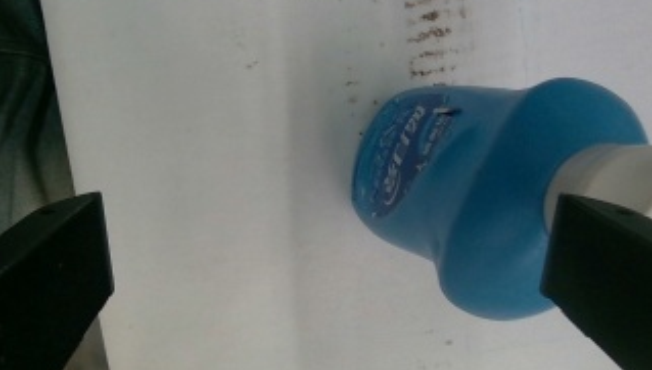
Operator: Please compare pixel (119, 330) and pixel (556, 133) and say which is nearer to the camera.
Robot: pixel (556, 133)
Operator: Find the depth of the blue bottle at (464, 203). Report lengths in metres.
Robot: 0.161
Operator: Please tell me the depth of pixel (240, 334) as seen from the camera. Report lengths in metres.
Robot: 0.304
